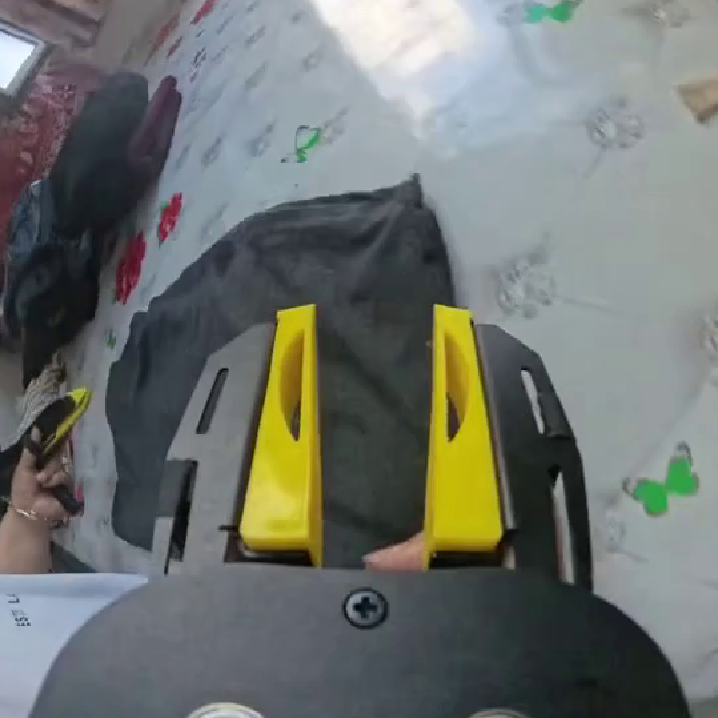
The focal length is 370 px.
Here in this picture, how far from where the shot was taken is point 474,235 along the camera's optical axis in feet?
0.966

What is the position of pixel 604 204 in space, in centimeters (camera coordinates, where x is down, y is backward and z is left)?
(-11.2, -23.3, -18.7)

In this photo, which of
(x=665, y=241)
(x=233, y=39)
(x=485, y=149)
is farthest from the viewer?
(x=233, y=39)

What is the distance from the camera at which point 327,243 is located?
0.363 metres

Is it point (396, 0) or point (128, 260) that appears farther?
point (128, 260)

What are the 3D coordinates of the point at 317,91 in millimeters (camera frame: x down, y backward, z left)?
(-376, -444, 58)

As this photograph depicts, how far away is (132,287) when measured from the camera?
0.747 metres

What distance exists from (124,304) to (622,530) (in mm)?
943

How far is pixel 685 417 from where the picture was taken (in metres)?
0.193

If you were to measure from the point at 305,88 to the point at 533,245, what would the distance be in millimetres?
428

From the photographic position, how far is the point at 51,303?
2.963ft

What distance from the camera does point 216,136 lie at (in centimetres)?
60.8

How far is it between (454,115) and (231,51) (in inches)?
27.99

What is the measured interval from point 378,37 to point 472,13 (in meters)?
0.138

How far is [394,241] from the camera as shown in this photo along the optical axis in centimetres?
31.7

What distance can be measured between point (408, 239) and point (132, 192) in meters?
0.793

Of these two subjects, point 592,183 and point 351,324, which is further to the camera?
point 351,324

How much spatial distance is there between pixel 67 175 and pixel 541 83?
96.7cm

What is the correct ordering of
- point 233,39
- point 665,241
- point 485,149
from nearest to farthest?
point 665,241
point 485,149
point 233,39

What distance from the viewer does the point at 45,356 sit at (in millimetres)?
1110

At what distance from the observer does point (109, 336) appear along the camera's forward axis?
802mm

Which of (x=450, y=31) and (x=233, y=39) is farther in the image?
(x=233, y=39)

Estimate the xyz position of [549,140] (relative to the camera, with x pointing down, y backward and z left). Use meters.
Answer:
(-0.180, -0.259, -0.163)
